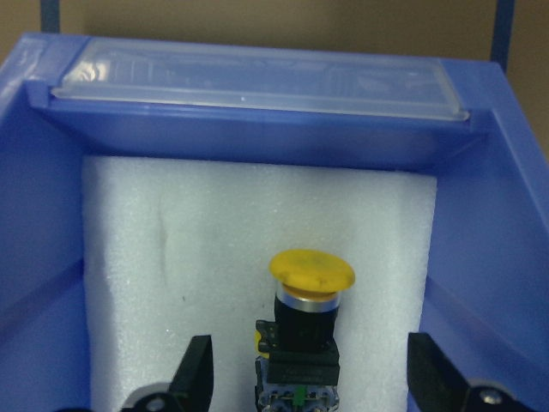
Query: Find: distance between gripper tips and the yellow-capped button at (304,269).
Result: About 32 mm.
Query: In this image, is the bin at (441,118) less than 78 mm from the tips of the fingers? Write 1 for yes and 0 for no.
Result: 0
